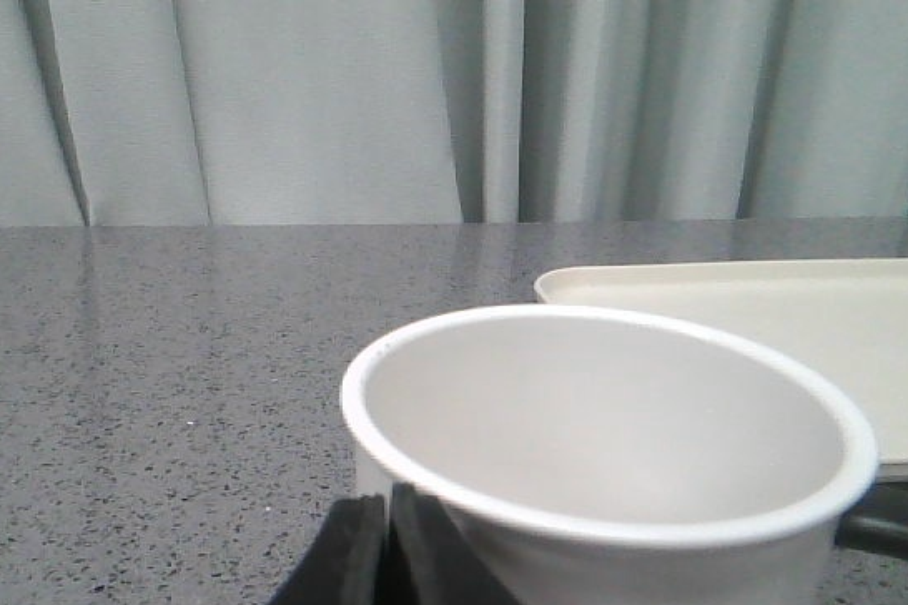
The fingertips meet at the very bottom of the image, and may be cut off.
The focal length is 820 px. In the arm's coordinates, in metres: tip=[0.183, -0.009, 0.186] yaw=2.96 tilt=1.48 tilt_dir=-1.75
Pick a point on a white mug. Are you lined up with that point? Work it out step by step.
White mug: at (634, 418)
Going straight down, the gripper lands: below the picture
Error right in the picture ≈ 0.061 m
Error up in the picture ≈ 0.079 m
Picture right, in the arm's axes = (cos(yaw), sin(yaw)) = (cos(2.96), sin(2.96)) = (-0.984, 0.181)
Picture up, in the arm's axes = (-sin(yaw), cos(yaw)) = (-0.181, -0.984)
Move = error right × picture right + error up × picture up = 0.061 × (-0.984, 0.181) + 0.079 × (-0.181, -0.984) = (-0.074, -0.067) m
Target = tip + move = (0.183, -0.009) + (-0.074, -0.067) = (0.109, -0.076) m
Length of the move = √((-0.074)² + (-0.067)²) = 0.100 m
Lined up (within 0.02 m)? 0.100 ≥ 0.02, so no
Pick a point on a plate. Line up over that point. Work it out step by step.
Plate: at (784, 318)
Going straight down, the gripper lands: below the picture
Error right in the picture ≈ 0.214 m
Error up in the picture ≈ 0.304 m
Picture right, in the arm's axes = (cos(yaw), sin(yaw)) = (cos(2.96), sin(2.96)) = (-0.984, 0.181)
Picture up, in the arm's axes = (-sin(yaw), cos(yaw)) = (-0.181, -0.984)
Move = error right × picture right + error up × picture up = 0.214 × (-0.984, 0.181) + 0.304 × (-0.181, -0.984) = (-0.266, -0.260) m
Target = tip + move = (0.183, -0.009) + (-0.266, -0.260) = (-0.083, -0.269) m
Length of the move = √((-0.266)² + (-0.260)²) = 0.372 m
Lined up already (within 0.02 m)? 0.372 ≥ 0.02, so no
